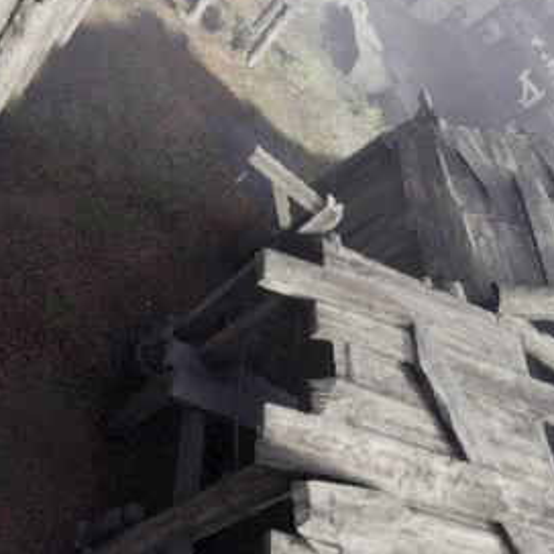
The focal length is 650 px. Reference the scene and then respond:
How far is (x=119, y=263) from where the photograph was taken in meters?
12.5

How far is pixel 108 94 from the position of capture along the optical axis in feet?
48.5

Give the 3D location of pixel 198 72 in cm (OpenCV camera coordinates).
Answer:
(-222, -580, 1824)

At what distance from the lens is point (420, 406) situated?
20.9ft

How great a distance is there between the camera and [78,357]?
35.0 ft

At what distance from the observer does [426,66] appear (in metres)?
35.5

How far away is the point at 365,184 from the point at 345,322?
20.6ft

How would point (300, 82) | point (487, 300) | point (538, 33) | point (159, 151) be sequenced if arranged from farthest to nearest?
1. point (538, 33)
2. point (300, 82)
3. point (159, 151)
4. point (487, 300)

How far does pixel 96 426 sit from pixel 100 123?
22.5 feet

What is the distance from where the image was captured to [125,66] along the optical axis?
1537cm

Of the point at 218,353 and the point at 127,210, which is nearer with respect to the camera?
the point at 218,353

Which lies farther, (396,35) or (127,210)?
(396,35)

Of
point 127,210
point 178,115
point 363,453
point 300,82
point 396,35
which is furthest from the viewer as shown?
point 396,35

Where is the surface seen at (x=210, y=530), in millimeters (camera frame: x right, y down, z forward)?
(-720, 2731, 7101)

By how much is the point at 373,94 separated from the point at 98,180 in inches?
653

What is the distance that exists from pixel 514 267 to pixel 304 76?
15277 mm

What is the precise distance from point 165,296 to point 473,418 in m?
7.62

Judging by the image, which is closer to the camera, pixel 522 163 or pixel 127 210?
pixel 522 163

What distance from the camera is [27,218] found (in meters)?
11.6

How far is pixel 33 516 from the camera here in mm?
8794

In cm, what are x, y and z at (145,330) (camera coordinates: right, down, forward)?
(-242, 98, 1198)

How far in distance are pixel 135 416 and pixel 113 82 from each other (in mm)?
8739

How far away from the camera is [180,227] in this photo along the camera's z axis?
14.1 m
